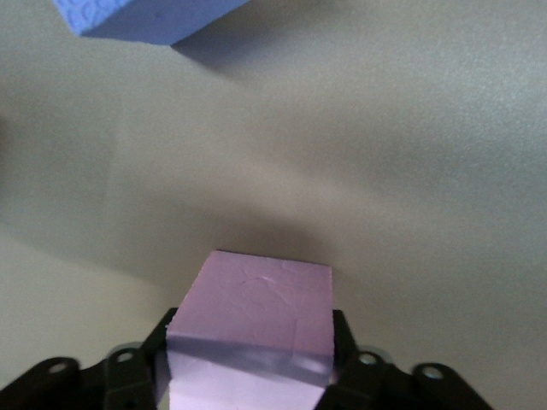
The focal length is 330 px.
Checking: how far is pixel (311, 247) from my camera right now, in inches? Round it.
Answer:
approx. 7in
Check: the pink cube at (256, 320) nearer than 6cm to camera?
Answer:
no
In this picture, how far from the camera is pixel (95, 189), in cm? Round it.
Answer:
approx. 17cm
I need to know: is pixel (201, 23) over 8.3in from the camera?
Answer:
no
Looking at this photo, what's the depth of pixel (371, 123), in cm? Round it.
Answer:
approx. 14cm
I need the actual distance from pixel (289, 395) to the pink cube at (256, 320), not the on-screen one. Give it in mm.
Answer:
approx. 30mm
